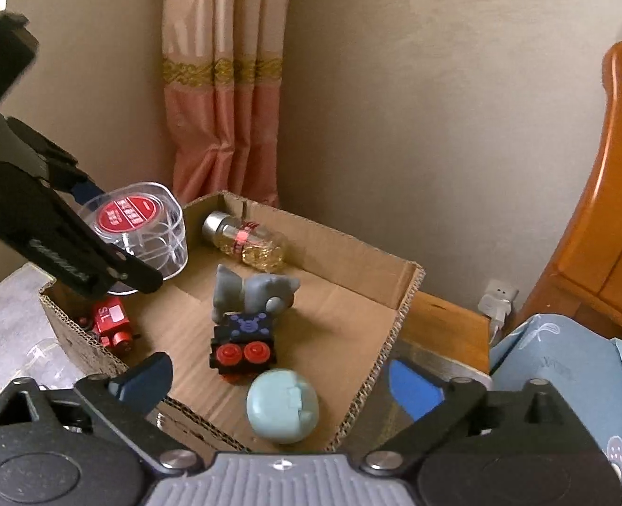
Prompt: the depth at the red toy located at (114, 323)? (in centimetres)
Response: Its depth is about 25.3 cm.

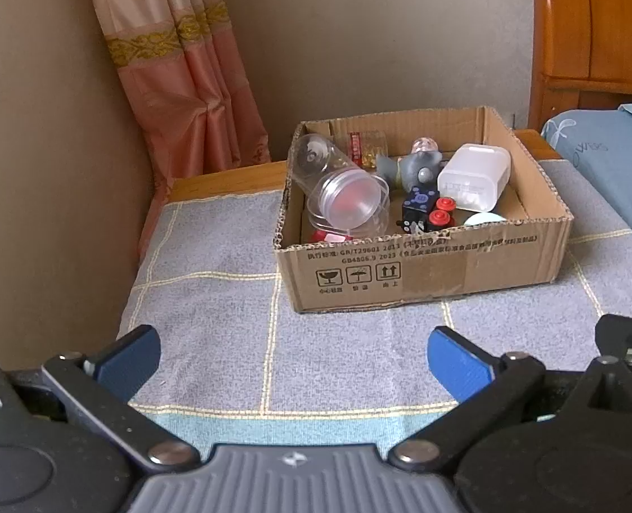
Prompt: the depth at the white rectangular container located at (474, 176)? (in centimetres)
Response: Its depth is about 38.4 cm.

